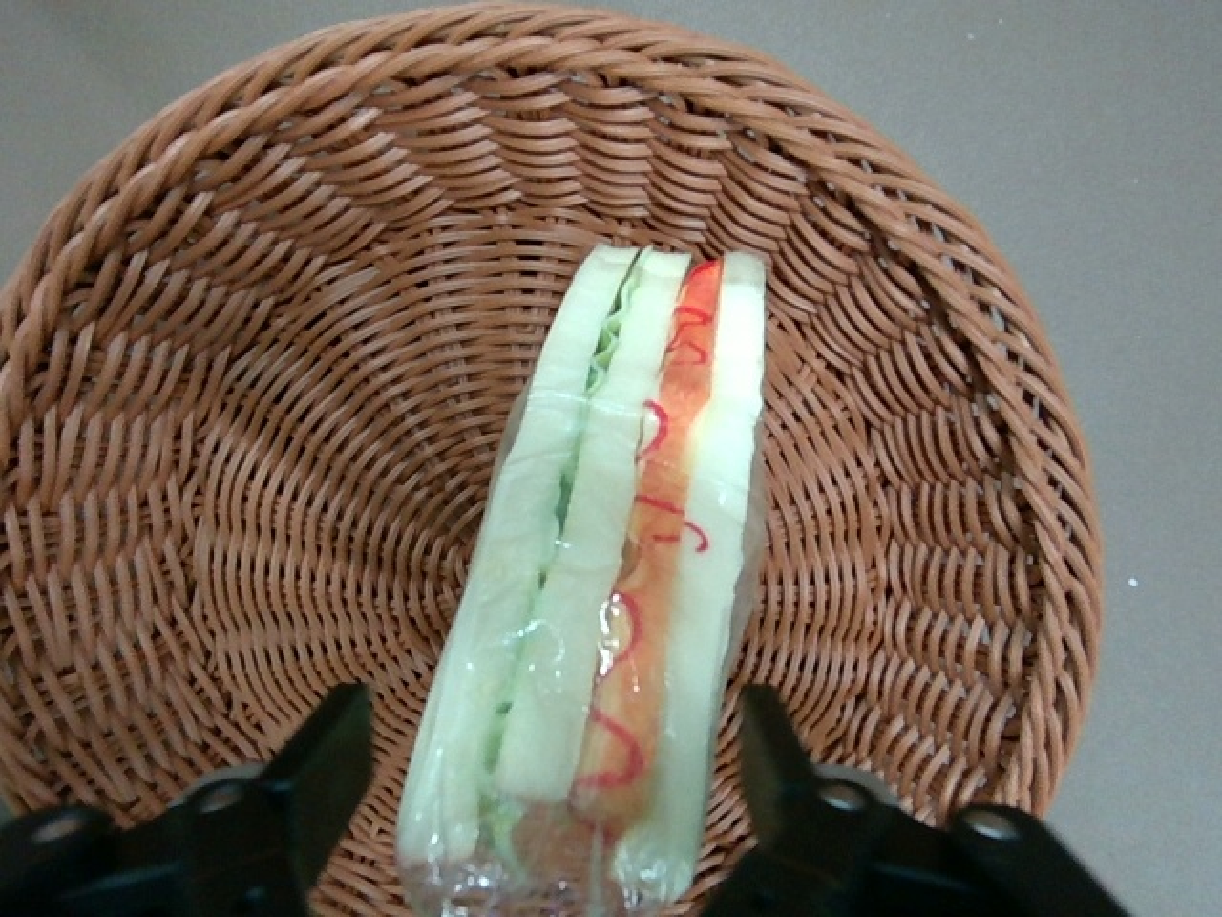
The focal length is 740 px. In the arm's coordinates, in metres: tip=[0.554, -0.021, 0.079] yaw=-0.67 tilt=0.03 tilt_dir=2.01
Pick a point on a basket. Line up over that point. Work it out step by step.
Basket: at (273, 325)
Where the gripper would land: (561, 705)
Gap right in the picture ≈ -0.090 m
Gap up in the picture ≈ 0.086 m
Picture right, in the arm's axes = (cos(yaw), sin(yaw)) = (cos(-0.67), sin(-0.67)) = (0.784, -0.621)
Picture up, in the arm's axes = (-sin(yaw), cos(yaw)) = (0.621, 0.784)
Move = gap right × picture right + gap up × picture up = -0.090 × (0.784, -0.621) + 0.086 × (0.621, 0.784) = (-0.017, 0.123) m
New position = tip + move = (0.554, -0.021) + (-0.017, 0.123) = (0.537, 0.102) m
Length of the move = √((-0.017)² + 0.123²) = 0.124 m
Lined up to begin with (within 0.02 m)? 0.124 ≥ 0.02, so no
